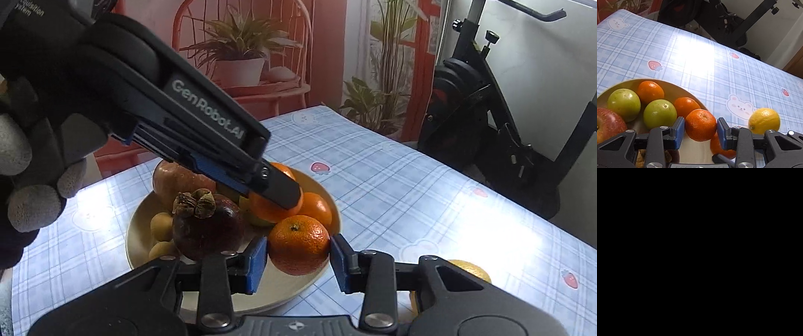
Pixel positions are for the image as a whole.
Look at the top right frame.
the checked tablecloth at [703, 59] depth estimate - 347mm
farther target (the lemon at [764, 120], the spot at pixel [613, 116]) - The lemon at [764, 120]
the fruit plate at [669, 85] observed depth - 236mm
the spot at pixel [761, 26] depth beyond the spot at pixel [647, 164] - 1036mm
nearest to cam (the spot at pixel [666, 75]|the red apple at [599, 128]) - The red apple at [599, 128]
